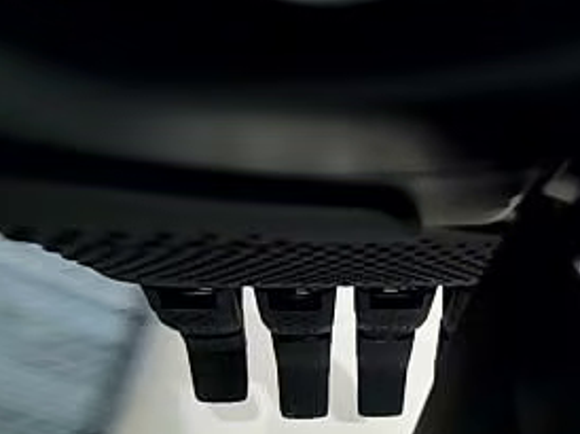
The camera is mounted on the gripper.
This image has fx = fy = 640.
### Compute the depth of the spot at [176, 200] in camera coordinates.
The depth is 6.9 centimetres.

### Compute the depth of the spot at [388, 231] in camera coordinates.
The depth is 7.5 centimetres.

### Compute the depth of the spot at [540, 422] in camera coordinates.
The depth is 6.2 centimetres.

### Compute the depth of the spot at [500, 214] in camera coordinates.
The depth is 7.4 centimetres.

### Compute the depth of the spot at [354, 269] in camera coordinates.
The depth is 9.2 centimetres.

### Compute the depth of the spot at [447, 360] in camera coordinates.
The depth is 8.0 centimetres.

